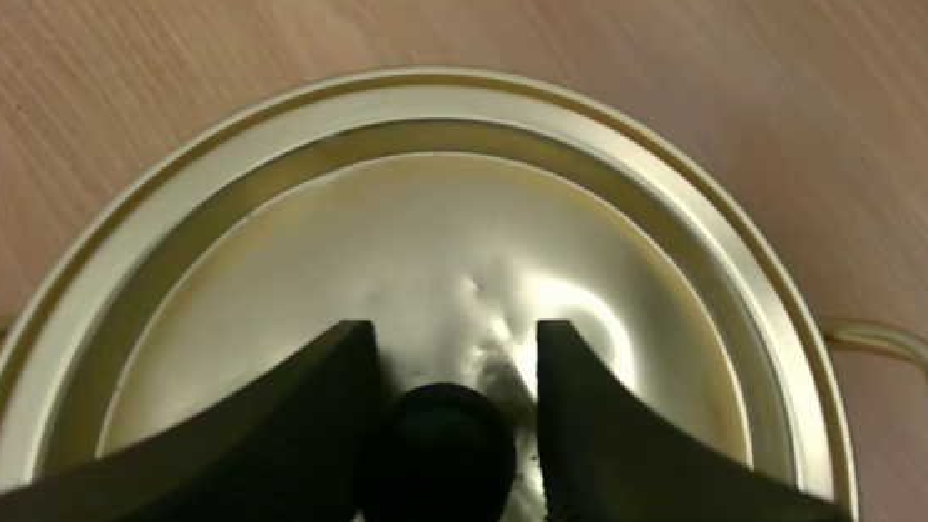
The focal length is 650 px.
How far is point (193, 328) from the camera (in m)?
0.136
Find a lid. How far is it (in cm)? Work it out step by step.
Position in the image: (452, 208)
Endpoints: (65, 256), (828, 368)
Span in the image = √((828 - 65)² + (368 - 256)²) = 771 px
Actual span ≈ 16.3 cm
Depth = focal length × actual span / span in the image = 650 × 16.3 / 771 = 13.7 cm
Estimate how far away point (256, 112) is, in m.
0.145
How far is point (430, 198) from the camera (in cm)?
14.8
